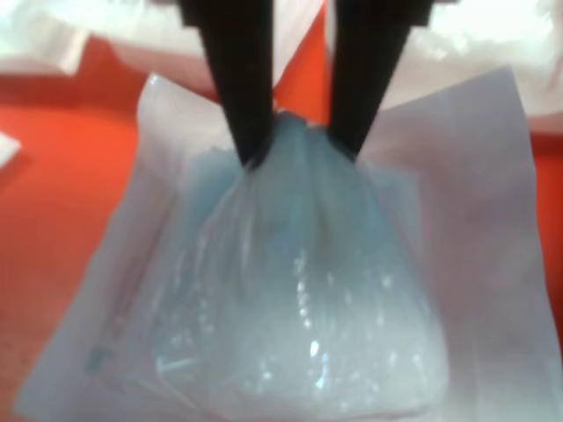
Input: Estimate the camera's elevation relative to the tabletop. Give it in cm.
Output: 14.0 cm.
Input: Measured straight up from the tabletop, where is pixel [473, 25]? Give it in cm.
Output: 2.6 cm.
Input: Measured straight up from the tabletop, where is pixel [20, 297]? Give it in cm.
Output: 0.0 cm.
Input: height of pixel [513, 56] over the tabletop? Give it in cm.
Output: 2.1 cm.
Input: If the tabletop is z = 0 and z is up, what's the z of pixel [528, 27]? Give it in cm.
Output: 2.5 cm.
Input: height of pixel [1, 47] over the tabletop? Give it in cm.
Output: 1.7 cm.
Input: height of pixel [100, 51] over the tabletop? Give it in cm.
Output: 0.0 cm.
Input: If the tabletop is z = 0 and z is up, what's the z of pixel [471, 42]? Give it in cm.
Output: 2.3 cm.
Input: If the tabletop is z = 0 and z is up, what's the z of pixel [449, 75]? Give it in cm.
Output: 1.6 cm.
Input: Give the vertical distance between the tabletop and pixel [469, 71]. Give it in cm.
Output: 1.7 cm.
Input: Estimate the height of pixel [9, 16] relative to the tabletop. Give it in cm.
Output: 2.3 cm.
